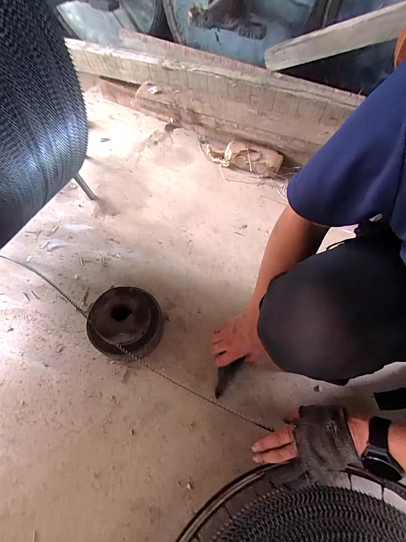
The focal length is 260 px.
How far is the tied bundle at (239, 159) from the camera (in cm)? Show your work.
Endpoints: (206, 146), (281, 166)
Actual size ≈ 29.0 cm
Size in the image = √((281 − 206)² + (166 − 146)²) = 78 px
Distance from the camera = focal length × actual size ÷ size in the image = 260 × 29.0 ÷ 78 = 96.7 cm
